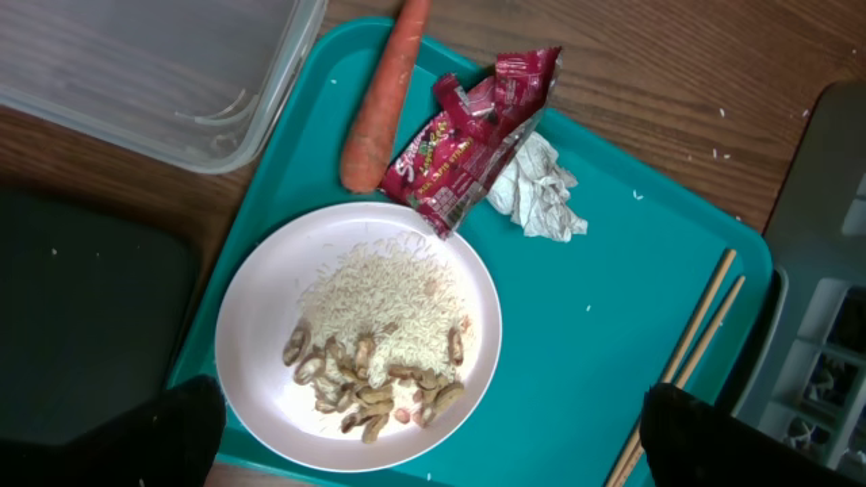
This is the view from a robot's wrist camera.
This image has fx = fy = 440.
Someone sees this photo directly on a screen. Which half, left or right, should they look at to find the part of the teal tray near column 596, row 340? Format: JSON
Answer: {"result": "right"}
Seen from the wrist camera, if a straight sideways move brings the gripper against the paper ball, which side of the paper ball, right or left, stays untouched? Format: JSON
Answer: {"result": "right"}
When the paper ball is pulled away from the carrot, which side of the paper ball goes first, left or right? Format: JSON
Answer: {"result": "right"}
